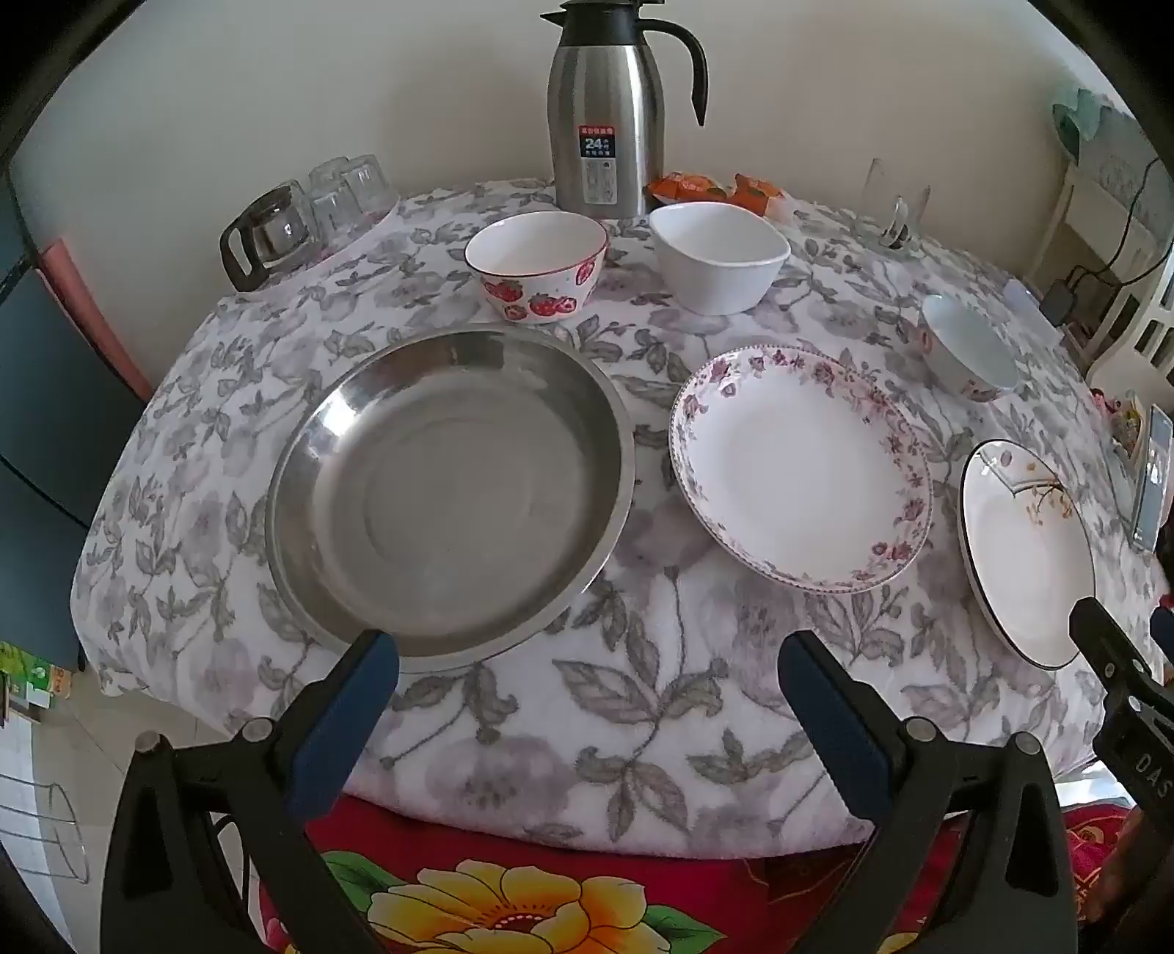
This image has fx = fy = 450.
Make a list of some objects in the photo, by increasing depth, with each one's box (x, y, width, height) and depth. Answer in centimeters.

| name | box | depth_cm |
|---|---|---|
| white floral plate | [669, 345, 263, 249] | 26.9 |
| round metal tray | [266, 327, 368, 345] | 27.3 |
| clear glass cup | [853, 159, 77, 92] | 34.7 |
| strawberry print bowl | [464, 210, 144, 114] | 37.6 |
| orange snack packet | [728, 173, 57, 43] | 38.8 |
| orange snack packet | [648, 172, 81, 31] | 39.9 |
| clear glass cup | [310, 180, 54, 63] | 40.5 |
| clear glass cup | [309, 156, 40, 35] | 42.4 |
| clear glass cup | [339, 154, 61, 65] | 42.6 |

